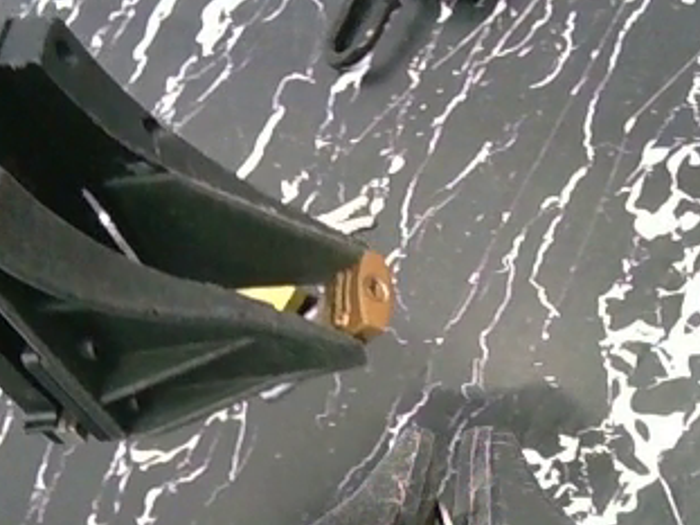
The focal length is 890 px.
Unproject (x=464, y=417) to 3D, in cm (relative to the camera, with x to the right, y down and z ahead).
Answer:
(4.5, 6.1, 34.2)

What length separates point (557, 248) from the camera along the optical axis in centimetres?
34.9

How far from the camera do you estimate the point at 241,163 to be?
0.481 m

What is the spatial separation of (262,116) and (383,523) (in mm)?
408

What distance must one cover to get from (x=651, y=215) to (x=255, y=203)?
15.1 centimetres

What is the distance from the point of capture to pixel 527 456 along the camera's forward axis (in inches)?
12.58

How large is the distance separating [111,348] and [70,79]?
74 millimetres

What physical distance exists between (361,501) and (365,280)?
185 millimetres

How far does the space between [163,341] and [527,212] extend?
6.54 inches

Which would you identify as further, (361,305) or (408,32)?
(408,32)

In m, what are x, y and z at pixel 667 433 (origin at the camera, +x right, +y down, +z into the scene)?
(0.110, 0.059, 0.292)

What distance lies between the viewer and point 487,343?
13.78 inches

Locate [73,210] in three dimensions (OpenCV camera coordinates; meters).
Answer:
(-0.080, -0.014, 0.279)

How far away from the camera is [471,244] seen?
1.229ft

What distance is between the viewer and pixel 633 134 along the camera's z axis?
1.149 feet

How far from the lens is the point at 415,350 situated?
0.369m

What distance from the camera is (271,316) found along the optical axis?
266mm

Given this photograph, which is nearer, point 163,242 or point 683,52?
point 163,242

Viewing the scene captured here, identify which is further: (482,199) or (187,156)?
(482,199)

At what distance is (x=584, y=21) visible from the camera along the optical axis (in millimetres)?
389

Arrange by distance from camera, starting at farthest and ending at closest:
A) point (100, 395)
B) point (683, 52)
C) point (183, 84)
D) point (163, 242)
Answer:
point (183, 84) → point (683, 52) → point (163, 242) → point (100, 395)

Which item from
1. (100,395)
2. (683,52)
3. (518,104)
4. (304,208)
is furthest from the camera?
(304,208)

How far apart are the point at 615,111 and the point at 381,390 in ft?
0.496
